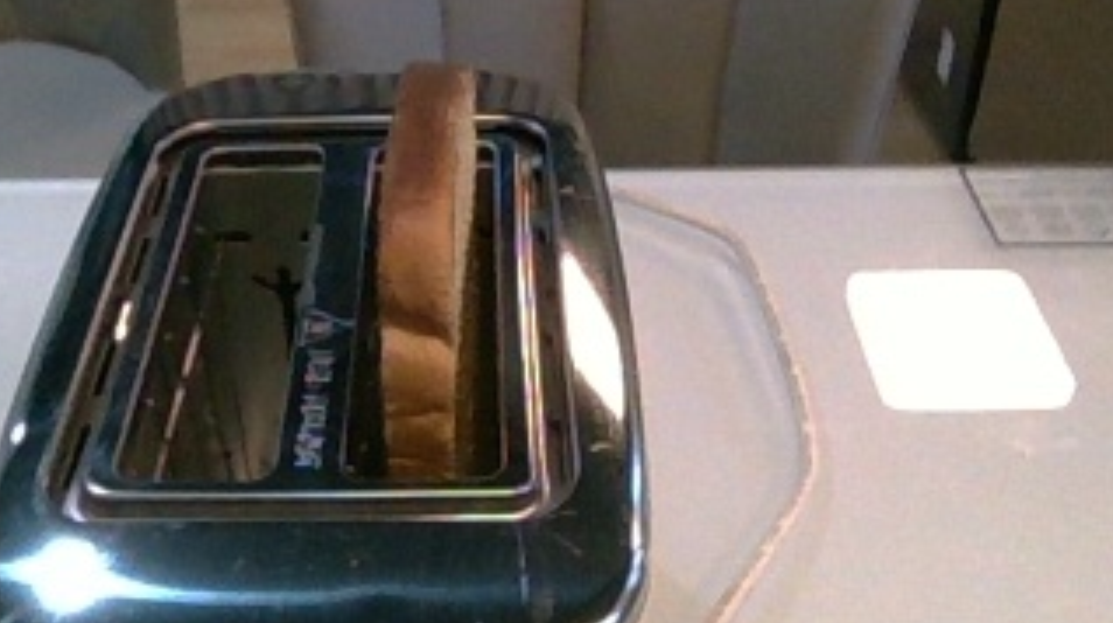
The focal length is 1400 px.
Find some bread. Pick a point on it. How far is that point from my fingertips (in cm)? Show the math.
Where the fingertips would meet: at (558, 515), depth ≈ 10.0 cm
Bread: at (428, 281), depth ≈ 33.4 cm
Ahead = object depth − fingertip depth = 33.4 − 10.0 = 23.4 cm
Right of the fingertips ≈ -1.3 cm
Down from the fingertips ≈ -0.4 cm
Distance = √(ahead² + right² + down²) = √(23.4² + (-1.3)² + (-0.4)²) = 23.4 cm
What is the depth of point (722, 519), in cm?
55.4
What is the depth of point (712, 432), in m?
0.60
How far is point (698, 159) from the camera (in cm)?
120.4
